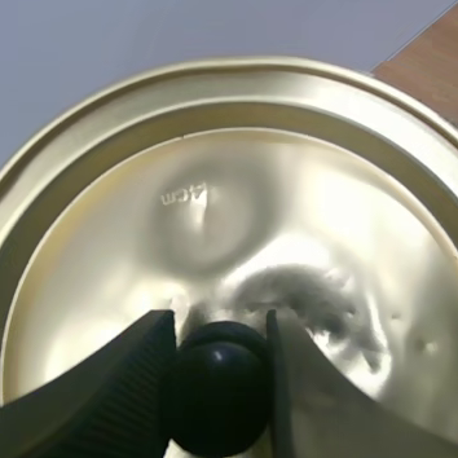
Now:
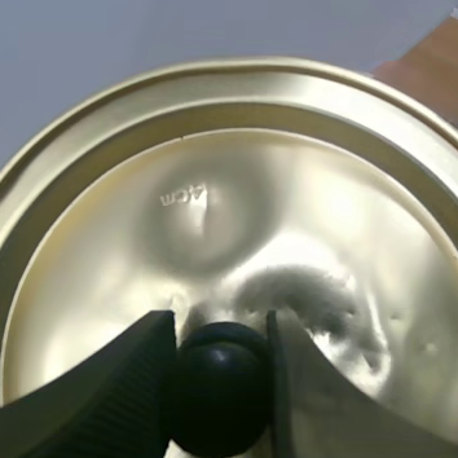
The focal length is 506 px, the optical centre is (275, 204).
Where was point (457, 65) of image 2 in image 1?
out of view
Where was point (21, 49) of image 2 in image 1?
[5, 16]
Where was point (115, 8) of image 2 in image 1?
out of view
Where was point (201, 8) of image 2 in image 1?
out of view
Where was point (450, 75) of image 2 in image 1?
out of view
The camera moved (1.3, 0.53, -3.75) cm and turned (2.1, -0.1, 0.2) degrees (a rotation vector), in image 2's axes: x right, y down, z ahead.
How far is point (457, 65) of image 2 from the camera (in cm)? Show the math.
In image 1: out of view, so can't triangulate
Depth by eye ≈ 51.7 cm
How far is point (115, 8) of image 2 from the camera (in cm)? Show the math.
In image 1: out of view, so can't triangulate
Depth by eye ≈ 31.8 cm
